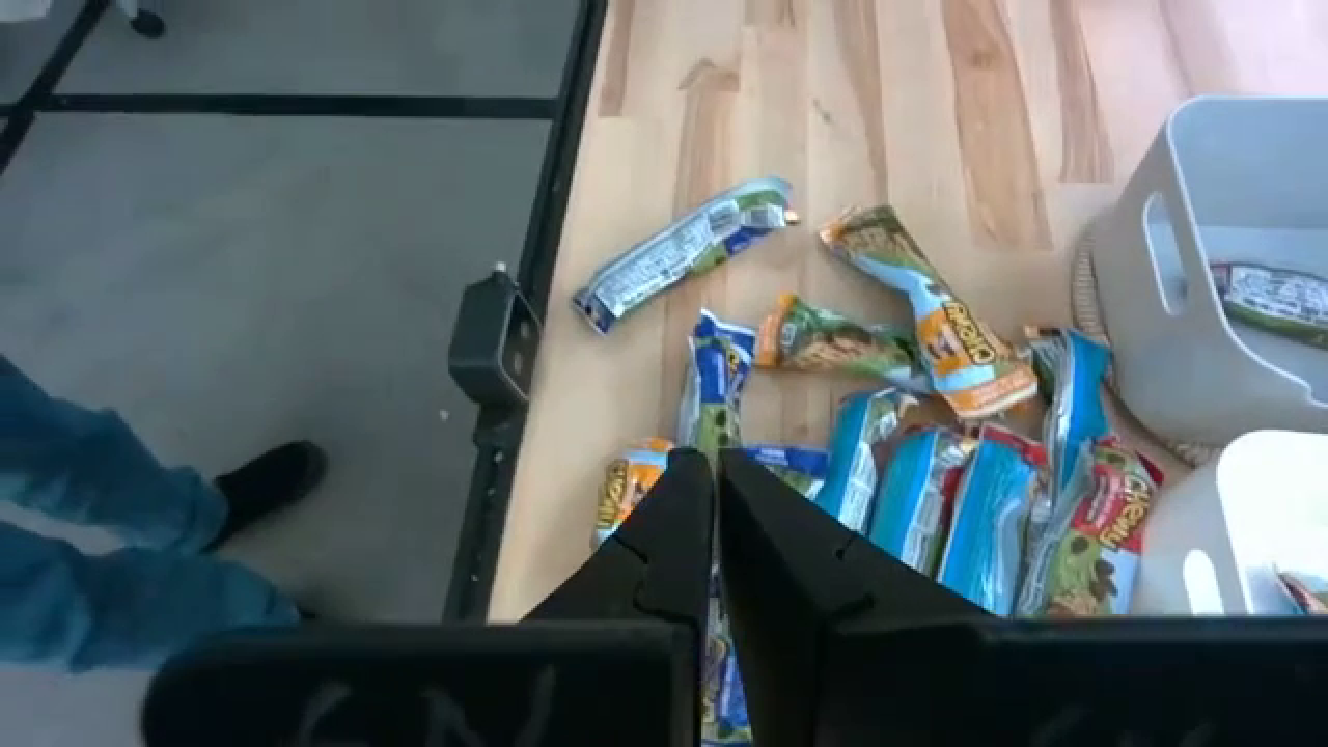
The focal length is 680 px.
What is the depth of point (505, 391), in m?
0.32
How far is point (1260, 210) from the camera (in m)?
0.34
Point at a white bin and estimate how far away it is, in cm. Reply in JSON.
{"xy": [1225, 198], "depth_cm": 33.4}
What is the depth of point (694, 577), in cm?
6.5
